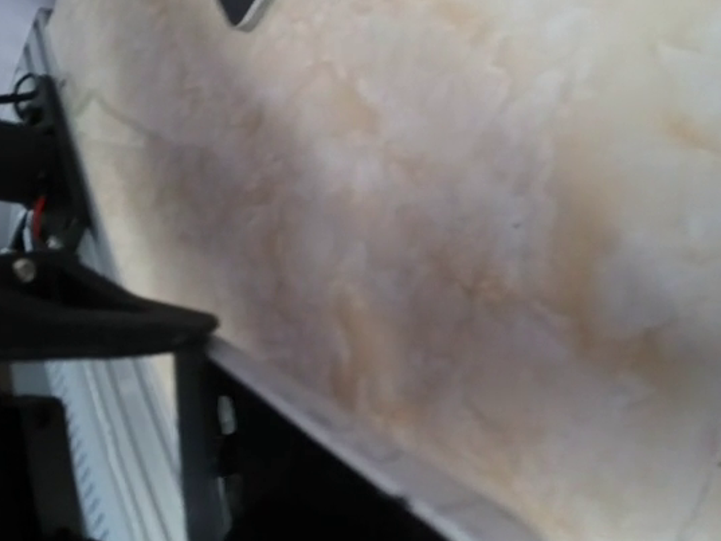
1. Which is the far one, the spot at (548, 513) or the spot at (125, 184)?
The spot at (125, 184).
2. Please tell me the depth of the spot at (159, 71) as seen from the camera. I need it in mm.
~388 mm.
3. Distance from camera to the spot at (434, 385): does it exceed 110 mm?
Yes.
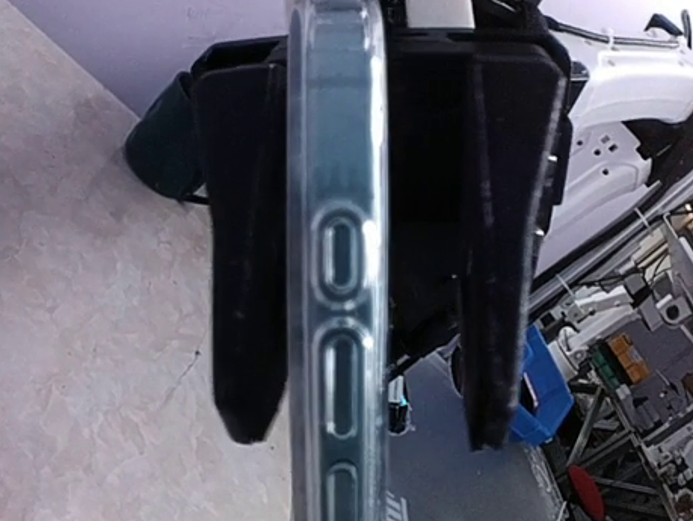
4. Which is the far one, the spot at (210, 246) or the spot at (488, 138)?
The spot at (210, 246).
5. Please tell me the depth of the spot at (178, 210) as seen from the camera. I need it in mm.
~461 mm.
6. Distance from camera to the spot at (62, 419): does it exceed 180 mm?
Yes.
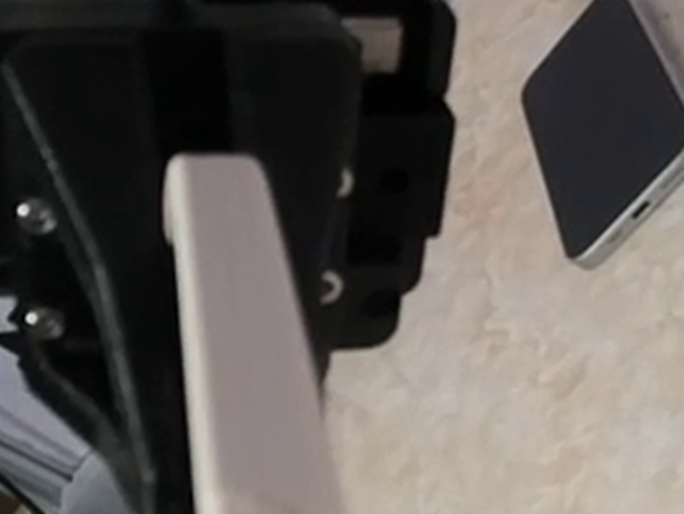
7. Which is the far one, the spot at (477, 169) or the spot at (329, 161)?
The spot at (477, 169).
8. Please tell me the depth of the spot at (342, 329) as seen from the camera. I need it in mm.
~236 mm.
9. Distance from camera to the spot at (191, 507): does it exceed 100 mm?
Yes.
